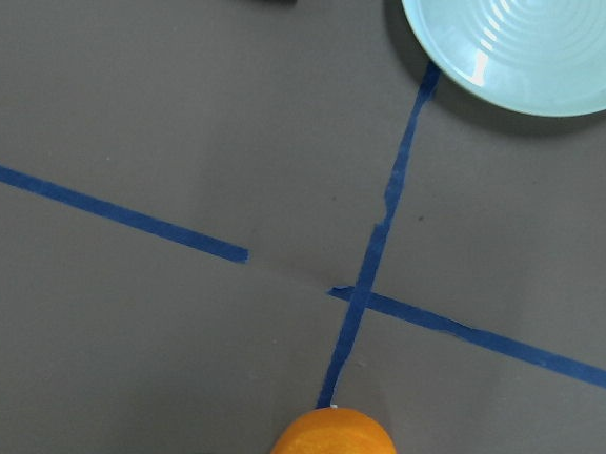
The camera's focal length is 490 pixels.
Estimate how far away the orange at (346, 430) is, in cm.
26.0
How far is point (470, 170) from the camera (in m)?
0.30
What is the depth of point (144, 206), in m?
0.30
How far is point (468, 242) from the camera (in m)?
0.30
